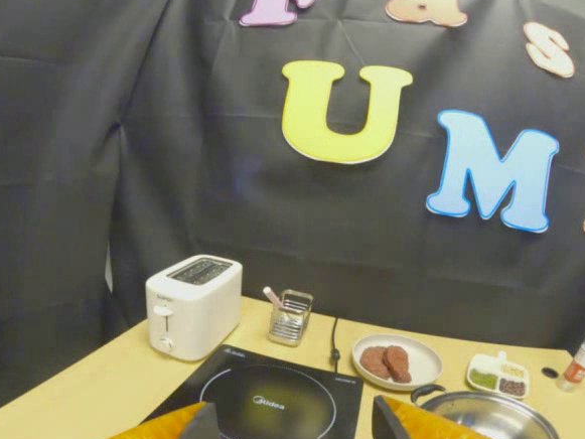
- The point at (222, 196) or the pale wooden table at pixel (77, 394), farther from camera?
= point at (222, 196)
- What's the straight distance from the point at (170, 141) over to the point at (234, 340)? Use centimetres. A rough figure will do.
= 72
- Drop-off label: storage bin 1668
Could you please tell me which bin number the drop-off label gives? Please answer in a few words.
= Storage bin 1668
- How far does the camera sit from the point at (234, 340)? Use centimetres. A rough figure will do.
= 71
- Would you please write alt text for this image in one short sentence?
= A tabletop with kitchen items stands before a dark backdrop decorated with colorful letters.
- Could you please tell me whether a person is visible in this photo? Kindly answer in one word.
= No
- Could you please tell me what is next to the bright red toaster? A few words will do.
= The toaster is white; a metal holder is beside it.
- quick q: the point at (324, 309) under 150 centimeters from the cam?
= Yep
